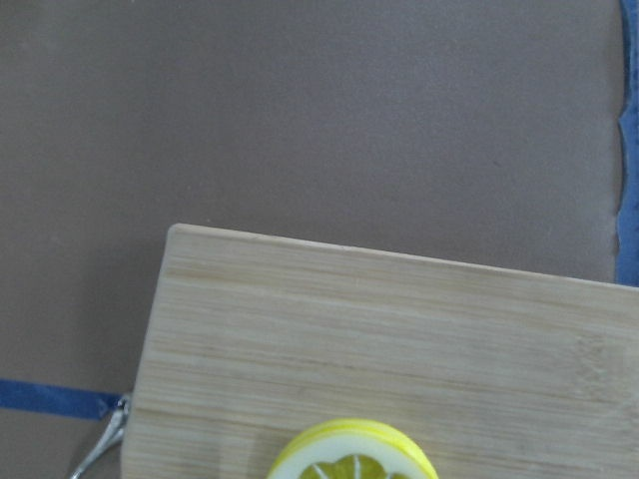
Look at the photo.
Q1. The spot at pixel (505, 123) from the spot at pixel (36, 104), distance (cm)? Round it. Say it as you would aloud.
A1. Twenty centimetres

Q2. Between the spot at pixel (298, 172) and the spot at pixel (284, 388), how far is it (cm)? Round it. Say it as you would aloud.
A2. Nine centimetres

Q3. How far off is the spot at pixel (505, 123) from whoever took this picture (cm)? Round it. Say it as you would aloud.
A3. Twenty centimetres

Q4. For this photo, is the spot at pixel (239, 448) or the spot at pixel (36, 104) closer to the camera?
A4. The spot at pixel (239, 448)

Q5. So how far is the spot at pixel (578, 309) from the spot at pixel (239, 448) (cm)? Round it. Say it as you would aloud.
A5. Thirteen centimetres

